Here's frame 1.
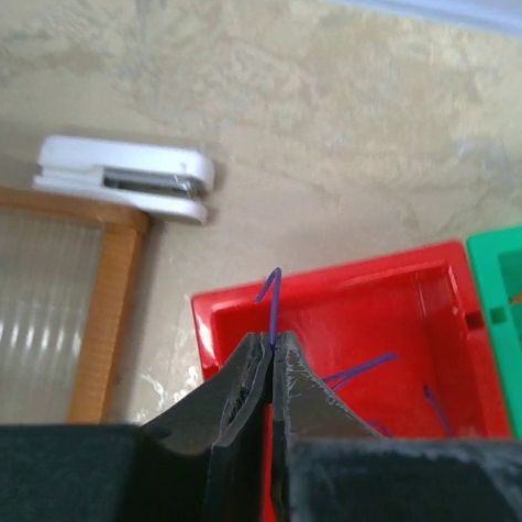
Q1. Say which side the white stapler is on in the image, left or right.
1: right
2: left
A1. 2: left

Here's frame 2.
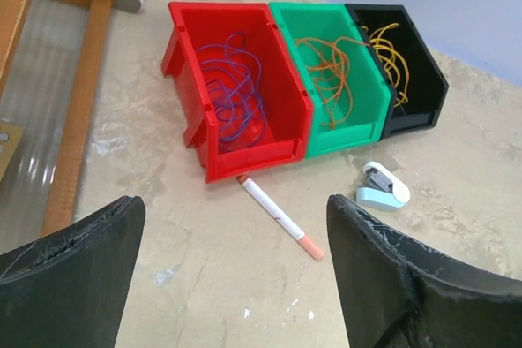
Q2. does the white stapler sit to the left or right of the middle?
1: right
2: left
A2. 1: right

